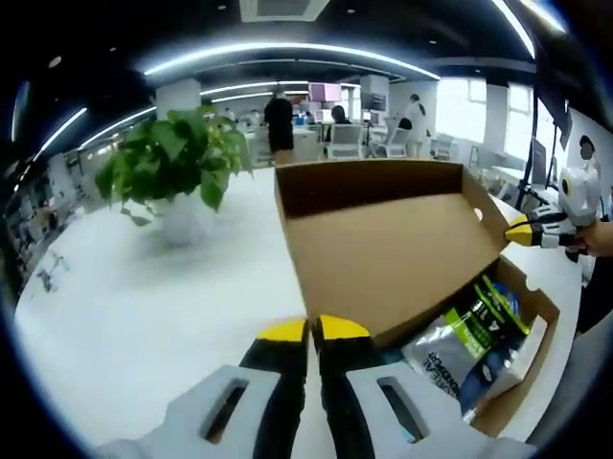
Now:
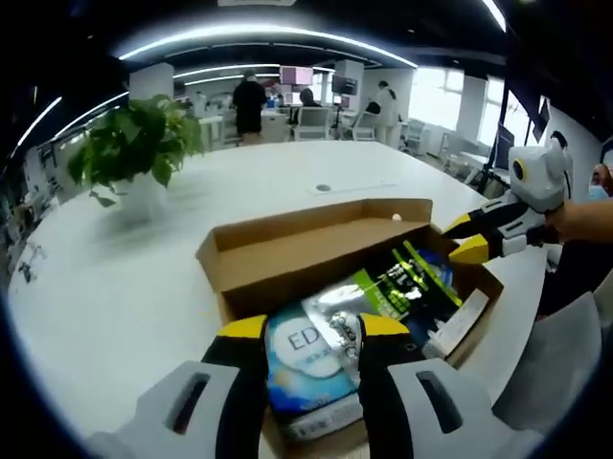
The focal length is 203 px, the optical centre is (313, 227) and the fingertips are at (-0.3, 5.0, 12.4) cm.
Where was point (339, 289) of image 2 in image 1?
[433, 329]
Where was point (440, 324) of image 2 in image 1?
[514, 354]
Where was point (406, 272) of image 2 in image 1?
[486, 306]
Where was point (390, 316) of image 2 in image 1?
[476, 350]
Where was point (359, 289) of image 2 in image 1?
[449, 327]
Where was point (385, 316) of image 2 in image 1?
[471, 351]
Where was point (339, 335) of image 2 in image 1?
[435, 377]
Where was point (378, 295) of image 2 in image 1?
[466, 332]
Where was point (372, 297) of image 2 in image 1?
[461, 335]
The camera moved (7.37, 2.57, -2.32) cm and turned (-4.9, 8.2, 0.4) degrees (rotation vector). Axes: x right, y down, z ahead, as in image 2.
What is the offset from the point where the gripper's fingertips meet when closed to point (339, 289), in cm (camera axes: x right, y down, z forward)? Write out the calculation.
Same point in image 1: (433, 329)
Lens distortion: too large to triangulate
Depth by eye ≈ 21.3 cm
Right of the camera ≈ 2.8 cm
Down from the camera ≈ 6.7 cm
Offset = (right, down, depth) - fingertips = (2.8, 6.7, 21.3) - (-0.3, 5.0, 12.4) = (3.1, 1.7, 8.9) cm
Between the fingers? no
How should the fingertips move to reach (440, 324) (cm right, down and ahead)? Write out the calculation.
Same point in image 1: (514, 354)
Lens distortion: too large to triangulate
Depth by eye ≈ 17.5 cm
Right of the camera ≈ 14.2 cm
Down from the camera ≈ 10.9 cm
Offset = (right, down, depth) - fingertips = (14.2, 10.9, 17.5) - (-0.3, 5.0, 12.4) = (14.5, 5.9, 5.1) cm
Between the fingers? no
